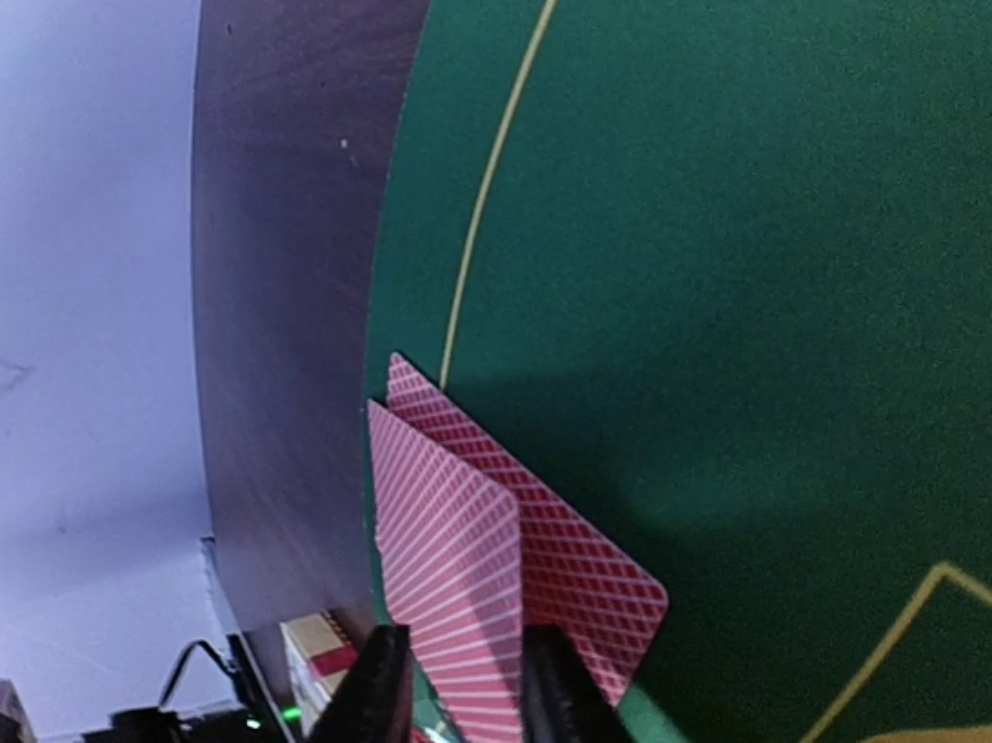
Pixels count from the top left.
Along the tool's pointing axis, how far past the tip is the top card located at (456, 565)? I need it in cm. ~2.2 cm.
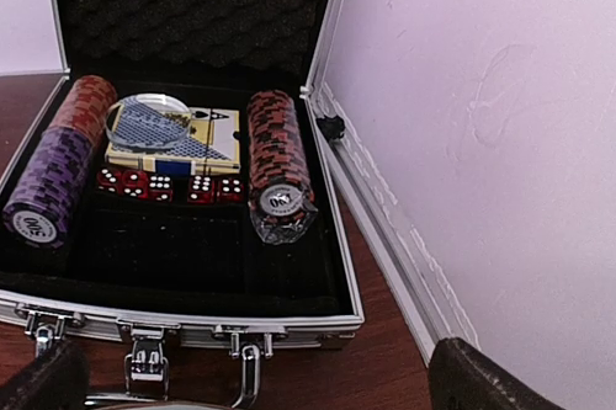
Along the tool's pointing axis, how far past the tip is the red chip roll located at (275, 164)? I need it in cm. ~16.6 cm.
